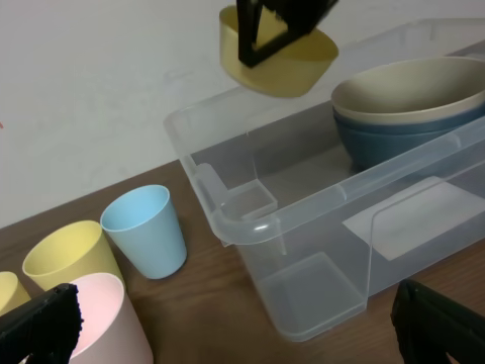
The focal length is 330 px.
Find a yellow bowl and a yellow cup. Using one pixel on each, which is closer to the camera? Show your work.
Yellow bowl: at (284, 76), depth ≈ 25.3 cm
Yellow cup: at (58, 254), depth ≈ 34.2 cm
Compare the depths: 25.3 < 34.2
Closer to the camera: yellow bowl
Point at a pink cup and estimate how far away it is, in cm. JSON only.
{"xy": [111, 343], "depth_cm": 21.7}
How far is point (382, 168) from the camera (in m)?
0.193
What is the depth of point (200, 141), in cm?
42.8
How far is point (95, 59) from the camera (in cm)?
51.7
